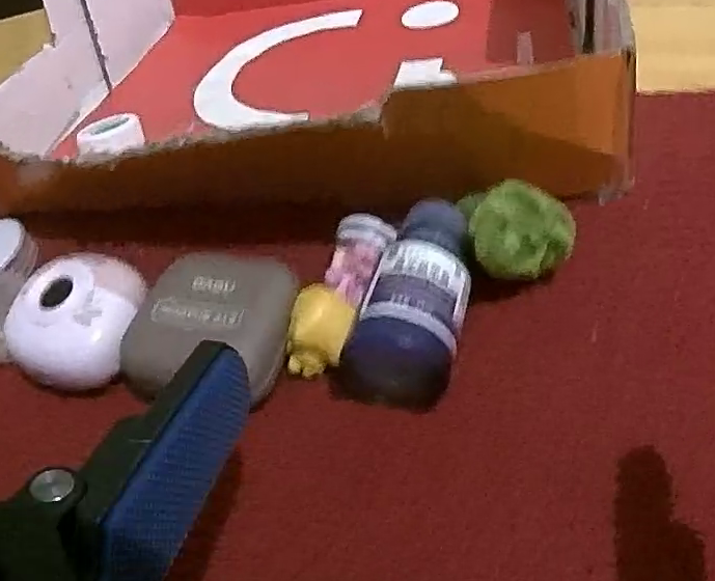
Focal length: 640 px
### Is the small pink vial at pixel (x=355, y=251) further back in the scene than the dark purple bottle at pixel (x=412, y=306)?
yes

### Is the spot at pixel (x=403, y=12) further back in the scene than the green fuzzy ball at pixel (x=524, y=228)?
yes

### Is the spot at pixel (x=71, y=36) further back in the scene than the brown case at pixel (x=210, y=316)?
yes

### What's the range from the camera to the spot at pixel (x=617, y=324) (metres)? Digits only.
0.167

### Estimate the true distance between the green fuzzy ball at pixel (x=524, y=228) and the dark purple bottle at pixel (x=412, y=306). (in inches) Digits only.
1.6

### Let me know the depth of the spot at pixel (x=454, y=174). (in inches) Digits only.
7.9

